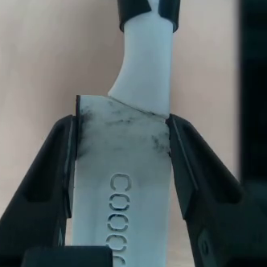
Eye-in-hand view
Which is closer to where the photo was taken from, the knife at (148, 58) or the spot at (68, 14)?
Answer: the knife at (148, 58)
Which is closer to where the photo was taken from, the spot at (63, 42) or the spot at (159, 105)?
Answer: the spot at (159, 105)
Which is closer to where the photo was taken from, the spot at (178, 233) or the spot at (198, 17)?
Answer: the spot at (178, 233)
how far away is the spot at (236, 149) from the knife at (148, 58)
Report lengths in inches.
Answer: ~5.4 inches
Calculate the distance from the spot at (159, 105) to the spot at (264, 205). Report lengths in inches.
Answer: ~5.8 inches
Give me the range from the camera to the spot at (236, 149). Report lengths in inches.
Answer: ~9.2 inches
